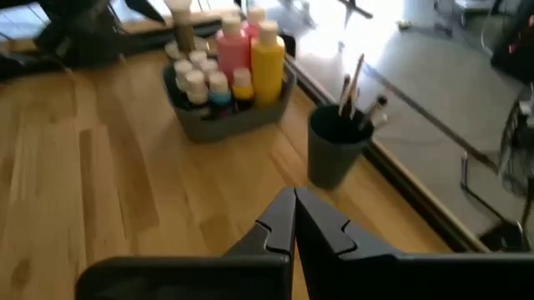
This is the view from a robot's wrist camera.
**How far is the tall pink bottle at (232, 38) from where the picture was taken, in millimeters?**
Looks like 395 millimeters.

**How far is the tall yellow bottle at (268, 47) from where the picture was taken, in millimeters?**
Looks like 386 millimeters.

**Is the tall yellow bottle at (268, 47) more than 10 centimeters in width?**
nope

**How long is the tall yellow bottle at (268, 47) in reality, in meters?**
around 0.126 meters

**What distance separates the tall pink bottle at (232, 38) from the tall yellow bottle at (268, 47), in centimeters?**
5.6 centimeters or so.

